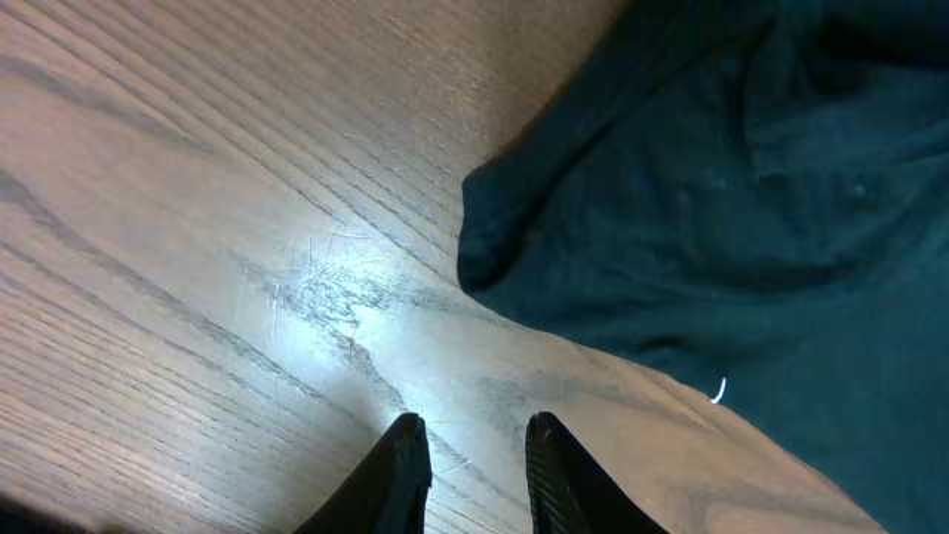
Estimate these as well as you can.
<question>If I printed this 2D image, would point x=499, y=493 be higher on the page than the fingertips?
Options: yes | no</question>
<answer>no</answer>
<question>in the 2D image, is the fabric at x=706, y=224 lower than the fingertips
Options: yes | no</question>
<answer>no</answer>
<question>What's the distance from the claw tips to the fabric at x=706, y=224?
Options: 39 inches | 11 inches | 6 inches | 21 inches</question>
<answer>6 inches</answer>
